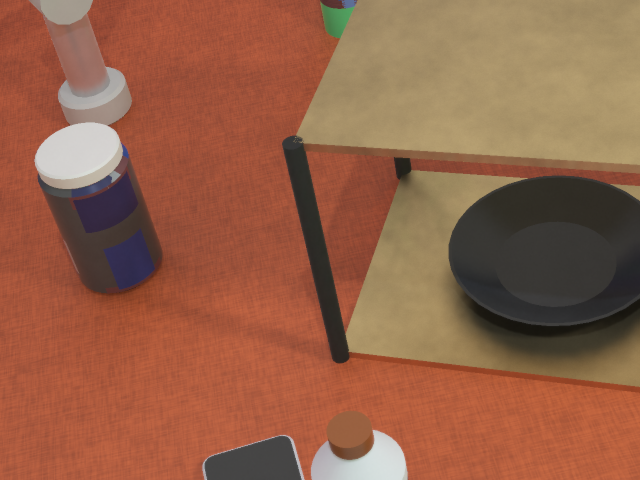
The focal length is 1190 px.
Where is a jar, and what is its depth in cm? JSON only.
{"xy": [98, 207], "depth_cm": 102.8}
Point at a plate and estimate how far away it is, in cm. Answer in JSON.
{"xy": [550, 250], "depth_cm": 104.1}
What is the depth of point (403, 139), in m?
0.829
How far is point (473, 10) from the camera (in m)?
0.928
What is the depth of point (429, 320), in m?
1.011
